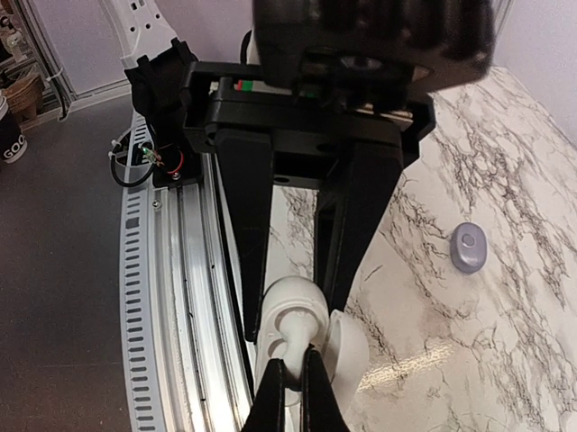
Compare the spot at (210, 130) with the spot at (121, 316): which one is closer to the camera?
Between the spot at (210, 130) and the spot at (121, 316), the one more in the foreground is the spot at (210, 130).
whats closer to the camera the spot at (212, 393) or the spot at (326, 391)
Between the spot at (212, 393) and the spot at (326, 391), the one that comes first in depth is the spot at (326, 391).
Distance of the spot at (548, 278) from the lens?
In this image, the depth of the spot at (548, 278) is roughly 0.312 metres.
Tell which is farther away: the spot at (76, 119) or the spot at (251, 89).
Between the spot at (251, 89) and the spot at (76, 119), the one that lies farther from the camera is the spot at (76, 119).
